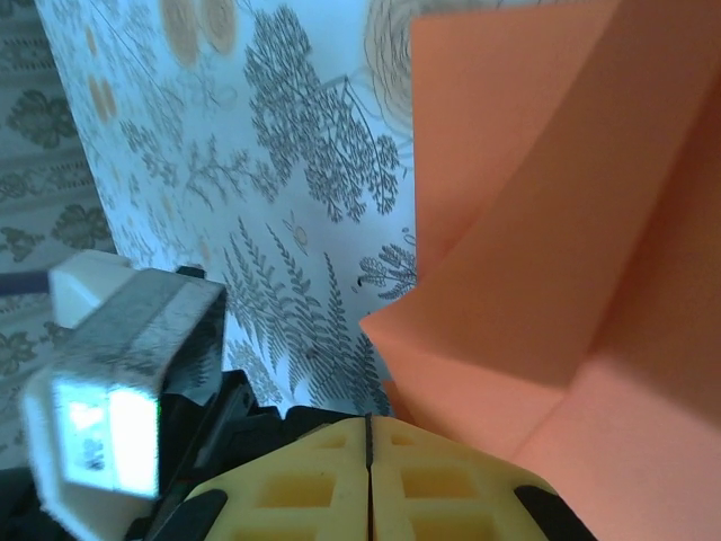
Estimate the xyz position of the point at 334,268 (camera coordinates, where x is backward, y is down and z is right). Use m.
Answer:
(-0.164, -0.001, -0.011)

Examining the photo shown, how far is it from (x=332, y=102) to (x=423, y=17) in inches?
1.63

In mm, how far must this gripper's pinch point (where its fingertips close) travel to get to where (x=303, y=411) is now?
68

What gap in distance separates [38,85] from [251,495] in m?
0.632

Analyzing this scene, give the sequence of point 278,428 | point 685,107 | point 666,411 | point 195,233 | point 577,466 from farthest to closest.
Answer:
point 195,233, point 278,428, point 577,466, point 666,411, point 685,107

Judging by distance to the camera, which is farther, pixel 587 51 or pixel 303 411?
pixel 303 411

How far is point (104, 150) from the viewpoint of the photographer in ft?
1.337

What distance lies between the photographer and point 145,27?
0.227 metres

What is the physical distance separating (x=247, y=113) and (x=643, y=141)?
14.5cm

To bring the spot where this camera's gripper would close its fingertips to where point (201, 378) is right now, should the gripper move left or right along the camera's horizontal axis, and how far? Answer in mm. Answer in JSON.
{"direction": "left", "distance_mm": 49}

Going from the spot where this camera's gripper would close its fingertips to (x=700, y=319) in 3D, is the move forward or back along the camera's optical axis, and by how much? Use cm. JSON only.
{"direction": "back", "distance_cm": 1.8}

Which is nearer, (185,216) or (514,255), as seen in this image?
(514,255)

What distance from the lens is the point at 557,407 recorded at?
10.6cm

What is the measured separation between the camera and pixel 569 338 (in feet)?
0.305

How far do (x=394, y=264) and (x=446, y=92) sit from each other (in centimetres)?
5.4

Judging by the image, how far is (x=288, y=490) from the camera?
70 mm

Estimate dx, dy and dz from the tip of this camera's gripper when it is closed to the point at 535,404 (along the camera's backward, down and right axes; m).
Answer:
(-0.011, -0.004, 0.040)

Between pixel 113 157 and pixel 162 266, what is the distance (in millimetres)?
109

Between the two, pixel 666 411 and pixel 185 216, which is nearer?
pixel 666 411

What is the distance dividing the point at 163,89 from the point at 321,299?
154 mm

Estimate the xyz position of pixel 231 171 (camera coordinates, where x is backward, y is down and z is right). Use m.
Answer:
(-0.205, -0.046, -0.062)

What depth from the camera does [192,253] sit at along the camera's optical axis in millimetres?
300

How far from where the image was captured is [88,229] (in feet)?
1.968

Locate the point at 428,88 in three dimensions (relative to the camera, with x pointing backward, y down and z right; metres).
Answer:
(-0.102, -0.042, 0.015)

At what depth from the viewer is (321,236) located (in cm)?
16.4

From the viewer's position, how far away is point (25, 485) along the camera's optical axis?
0.525 feet

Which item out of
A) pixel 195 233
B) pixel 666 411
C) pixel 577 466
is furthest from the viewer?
pixel 195 233
